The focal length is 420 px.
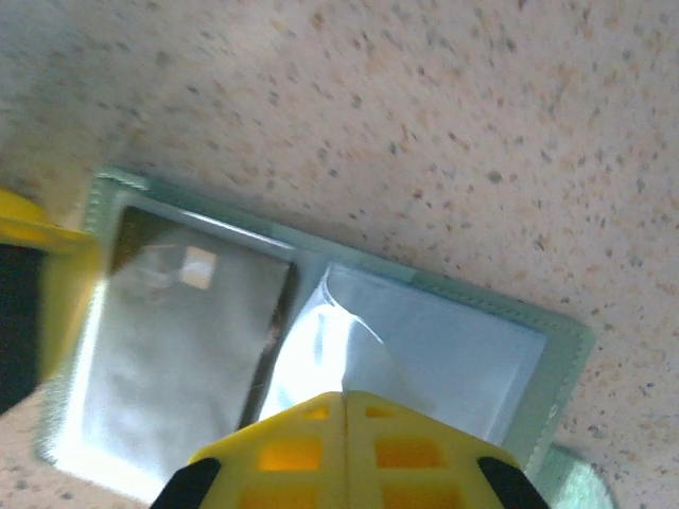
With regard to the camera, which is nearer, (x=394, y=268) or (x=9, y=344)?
(x=9, y=344)

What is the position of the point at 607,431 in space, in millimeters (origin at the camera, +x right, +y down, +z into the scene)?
(86, 55, 132)

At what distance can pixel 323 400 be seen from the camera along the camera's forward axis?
84 mm

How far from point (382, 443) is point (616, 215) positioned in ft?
0.331

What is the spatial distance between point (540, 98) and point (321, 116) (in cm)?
6.3

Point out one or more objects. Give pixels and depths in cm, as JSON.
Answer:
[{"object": "card holder", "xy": [562, 344], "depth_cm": 12.8}]

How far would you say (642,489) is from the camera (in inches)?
5.30

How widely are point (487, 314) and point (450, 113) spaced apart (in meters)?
0.061

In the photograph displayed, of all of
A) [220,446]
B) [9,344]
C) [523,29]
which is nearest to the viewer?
[220,446]

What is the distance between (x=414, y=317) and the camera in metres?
0.128

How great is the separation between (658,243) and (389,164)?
0.083 m

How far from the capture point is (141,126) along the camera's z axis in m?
0.125

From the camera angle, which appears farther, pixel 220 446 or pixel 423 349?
pixel 423 349

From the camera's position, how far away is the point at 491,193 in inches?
4.83

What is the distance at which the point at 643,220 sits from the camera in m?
0.122

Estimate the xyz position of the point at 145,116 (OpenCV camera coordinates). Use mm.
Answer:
(-59, -43, 125)

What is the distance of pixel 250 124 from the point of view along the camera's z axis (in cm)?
12.3

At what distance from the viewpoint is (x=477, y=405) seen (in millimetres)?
130
